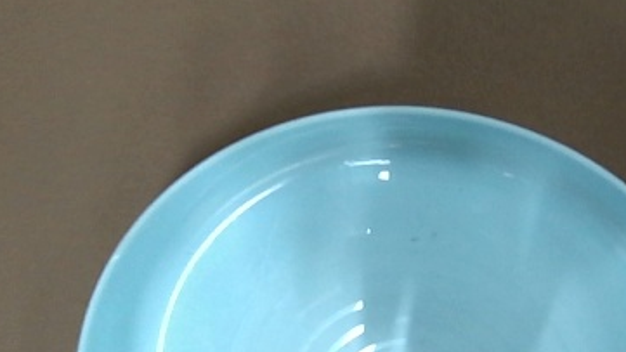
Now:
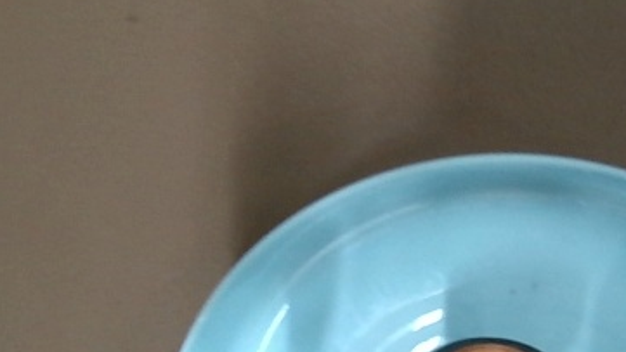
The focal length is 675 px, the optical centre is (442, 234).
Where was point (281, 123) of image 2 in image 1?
[198, 74]
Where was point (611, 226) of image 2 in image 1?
[506, 179]
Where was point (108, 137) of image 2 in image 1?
[23, 82]
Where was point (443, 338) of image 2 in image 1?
[350, 284]
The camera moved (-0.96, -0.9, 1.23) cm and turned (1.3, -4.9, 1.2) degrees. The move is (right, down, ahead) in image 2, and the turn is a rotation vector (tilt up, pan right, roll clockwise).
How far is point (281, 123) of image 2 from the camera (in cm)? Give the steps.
Match in image 1: (198, 74)
Lens distortion: small
Without the rotation = (198, 74) rotated by (-1.3, 4.9, -1.2) degrees = (259, 99)
Shift in y = 99 - 123 = -24 px
Pixels from centre = 99 - 234 = -135 px
Depth = (focal length * move down - pixels from centre * move ahead) / shift = (675 * (-0.9) - (-135) * 1.23) / (-24) = (-607.5 - (-166.05)) / (-24) = -441.45 / (-24) = 18.4 cm
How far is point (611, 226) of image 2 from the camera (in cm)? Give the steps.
Match in image 1: (506, 179)
Lens distortion: small
Without the rotation = (506, 179) rotated by (-1.3, 4.9, -1.2) degrees = (564, 192)
Shift in x = 564 - 611 = -47 px
Pixels from centre = 564 - 442 = 122 px
Depth = (focal length * move right - pixels from centre * move ahead) / shift = (675 * (-0.96) - 122 * 1.23) / (-47) = (-648 - 150.06) / (-47) = -798.06 / (-47) = 17.0 cm
